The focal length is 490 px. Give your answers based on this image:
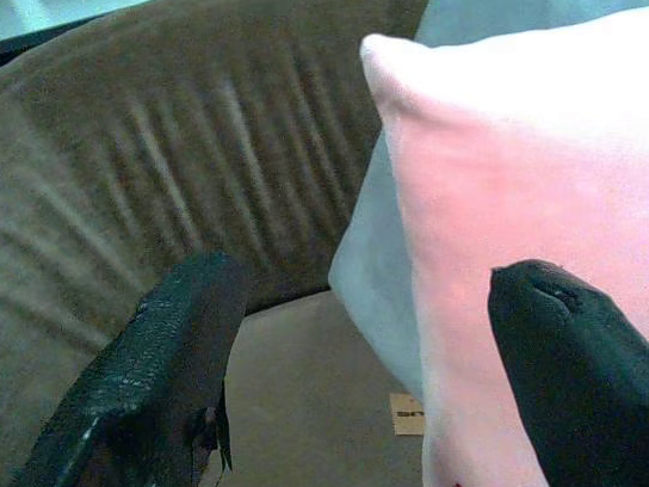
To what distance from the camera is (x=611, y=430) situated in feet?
0.21

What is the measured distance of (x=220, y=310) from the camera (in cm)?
8.5

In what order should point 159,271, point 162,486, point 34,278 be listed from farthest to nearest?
point 159,271
point 34,278
point 162,486

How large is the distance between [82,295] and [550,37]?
50.1 centimetres

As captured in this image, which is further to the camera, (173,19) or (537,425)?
(173,19)

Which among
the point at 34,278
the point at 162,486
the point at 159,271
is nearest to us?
the point at 162,486

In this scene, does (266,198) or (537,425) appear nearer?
(537,425)

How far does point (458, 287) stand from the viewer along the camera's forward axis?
9.30 inches

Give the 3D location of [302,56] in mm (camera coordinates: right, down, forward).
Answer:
(-24, -212, 552)

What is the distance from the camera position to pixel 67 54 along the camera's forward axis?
1.790 feet

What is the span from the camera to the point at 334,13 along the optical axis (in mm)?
549

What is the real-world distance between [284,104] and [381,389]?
0.33 m

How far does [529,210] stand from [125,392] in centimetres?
19.3

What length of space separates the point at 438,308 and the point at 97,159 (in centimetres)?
43.9

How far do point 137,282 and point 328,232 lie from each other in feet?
0.77

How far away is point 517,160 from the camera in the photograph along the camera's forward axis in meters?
0.21

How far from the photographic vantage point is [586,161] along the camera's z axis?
0.20m

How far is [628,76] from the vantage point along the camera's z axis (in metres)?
0.21

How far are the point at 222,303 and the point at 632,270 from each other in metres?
0.18

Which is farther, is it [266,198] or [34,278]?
[266,198]

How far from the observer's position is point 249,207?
58.1cm

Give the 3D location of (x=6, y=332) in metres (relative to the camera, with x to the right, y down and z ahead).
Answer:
(-0.306, 0.086, 0.468)

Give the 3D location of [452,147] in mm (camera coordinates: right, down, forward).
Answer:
(61, -45, 227)
